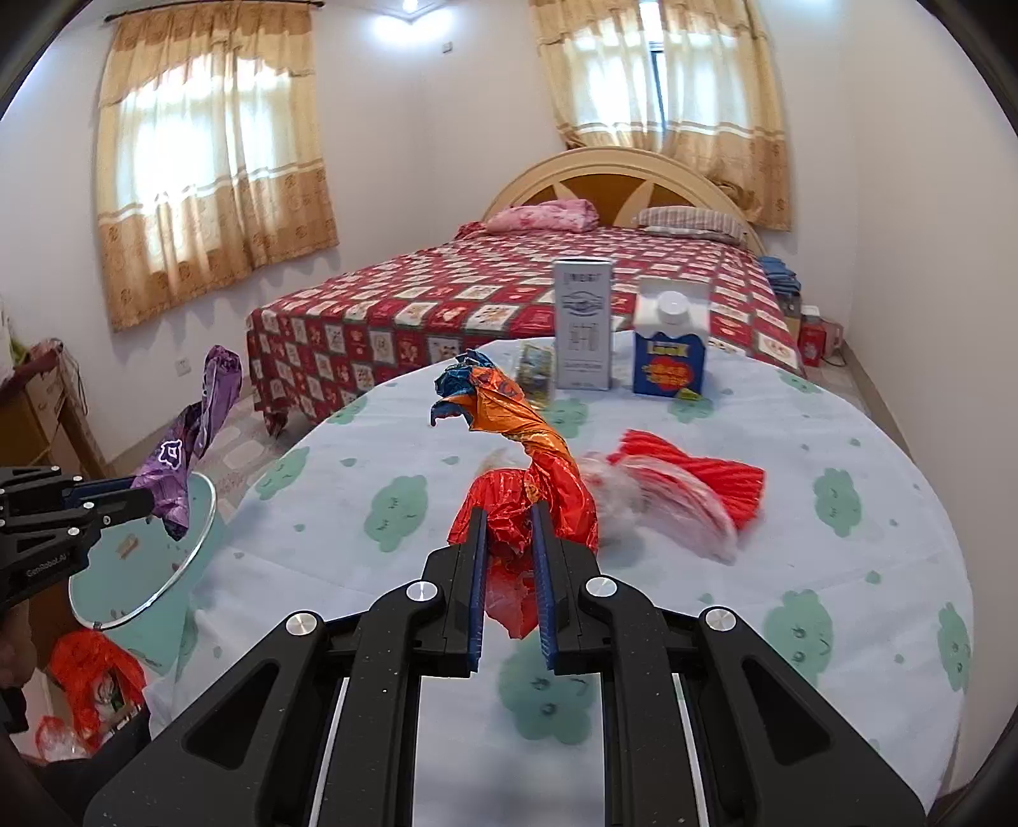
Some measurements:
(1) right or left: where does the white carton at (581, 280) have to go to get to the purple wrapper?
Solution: left
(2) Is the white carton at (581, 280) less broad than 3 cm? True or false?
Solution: false
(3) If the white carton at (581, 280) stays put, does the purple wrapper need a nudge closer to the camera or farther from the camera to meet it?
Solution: farther
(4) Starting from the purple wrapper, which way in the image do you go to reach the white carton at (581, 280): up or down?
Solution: up
